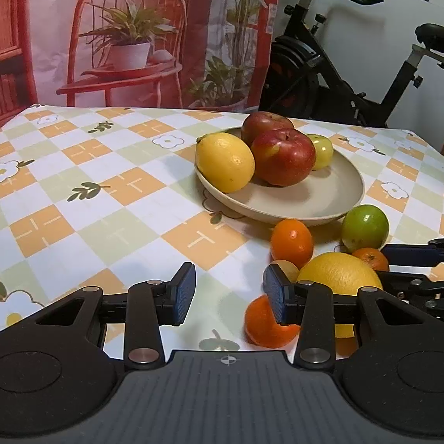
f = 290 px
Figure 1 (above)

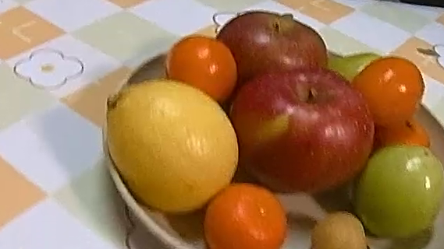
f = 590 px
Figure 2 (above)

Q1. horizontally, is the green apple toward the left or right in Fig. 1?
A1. right

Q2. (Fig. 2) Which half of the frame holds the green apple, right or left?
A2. right

